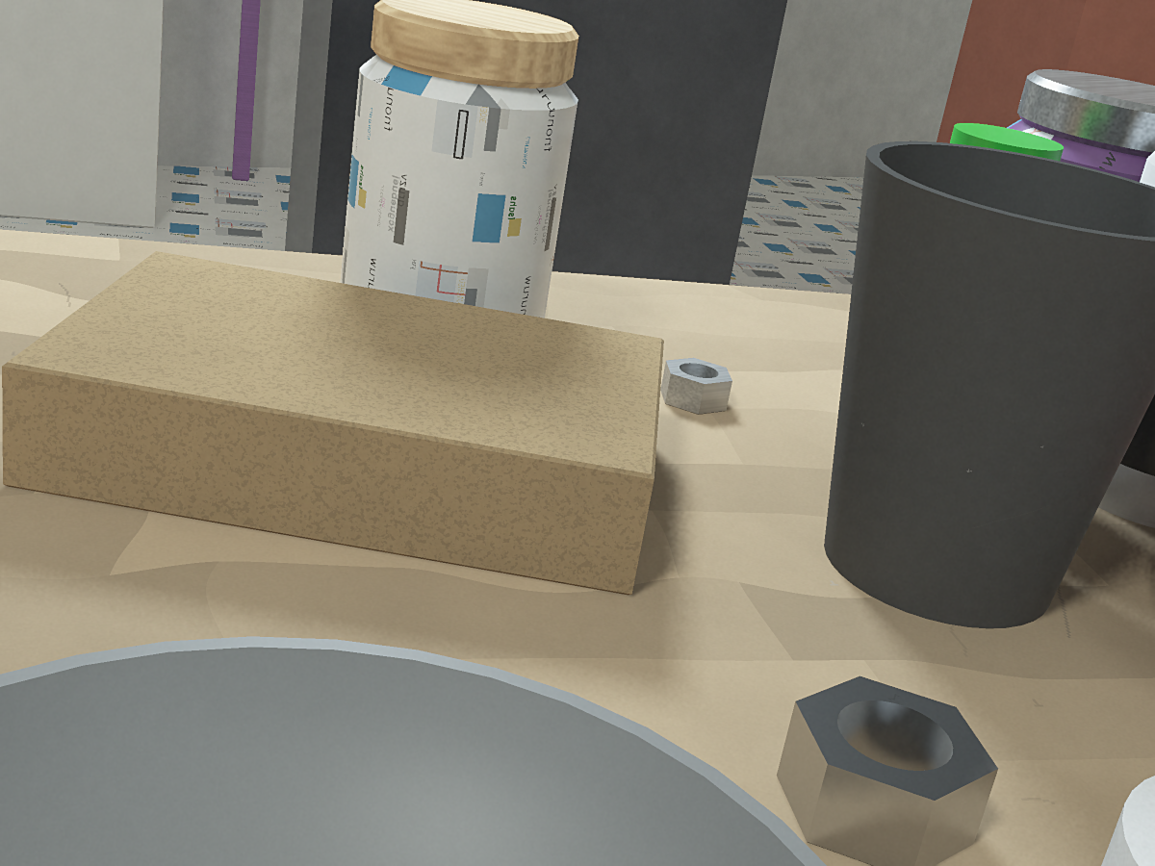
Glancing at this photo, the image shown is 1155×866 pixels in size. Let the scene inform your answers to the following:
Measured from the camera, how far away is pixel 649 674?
291 mm

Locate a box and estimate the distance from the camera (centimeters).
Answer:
[346, 419], 31.1 centimeters

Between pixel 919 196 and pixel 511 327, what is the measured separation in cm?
12.5

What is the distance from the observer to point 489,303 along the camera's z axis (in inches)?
16.09

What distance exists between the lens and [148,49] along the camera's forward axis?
8.297 feet

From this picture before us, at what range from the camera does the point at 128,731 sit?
0.689ft

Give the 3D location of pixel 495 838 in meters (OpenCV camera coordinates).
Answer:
(-0.012, 0.061, 0.214)

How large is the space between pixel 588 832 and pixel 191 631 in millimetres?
106

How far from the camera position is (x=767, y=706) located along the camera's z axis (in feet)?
0.943

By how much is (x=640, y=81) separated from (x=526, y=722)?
4.027ft

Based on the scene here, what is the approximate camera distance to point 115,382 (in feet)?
1.017

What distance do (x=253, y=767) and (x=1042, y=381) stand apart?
0.180m

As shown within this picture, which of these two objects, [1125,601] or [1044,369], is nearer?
[1044,369]

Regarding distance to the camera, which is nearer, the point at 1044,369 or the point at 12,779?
the point at 12,779

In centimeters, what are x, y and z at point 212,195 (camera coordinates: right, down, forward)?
(-75.5, -49.0, 292.7)

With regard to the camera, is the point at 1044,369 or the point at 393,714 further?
the point at 1044,369

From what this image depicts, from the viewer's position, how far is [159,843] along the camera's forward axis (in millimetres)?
207

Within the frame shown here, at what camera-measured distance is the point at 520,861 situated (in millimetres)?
212
